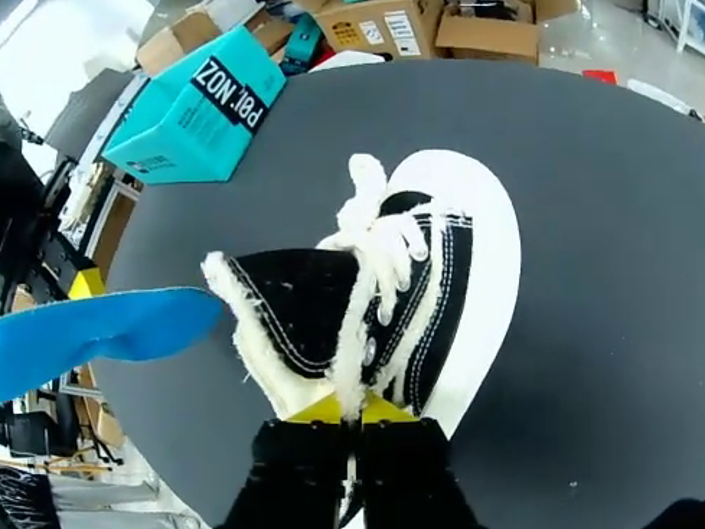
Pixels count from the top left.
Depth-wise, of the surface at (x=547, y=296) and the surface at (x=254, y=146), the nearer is the surface at (x=547, y=296).
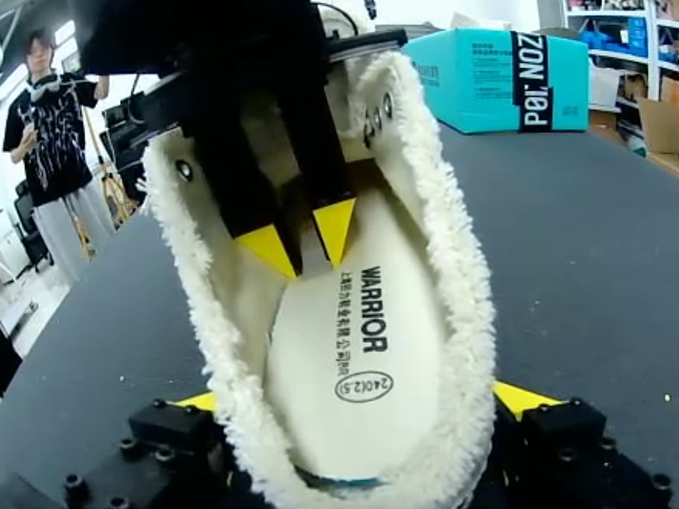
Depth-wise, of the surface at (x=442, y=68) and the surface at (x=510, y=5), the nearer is the surface at (x=442, y=68).
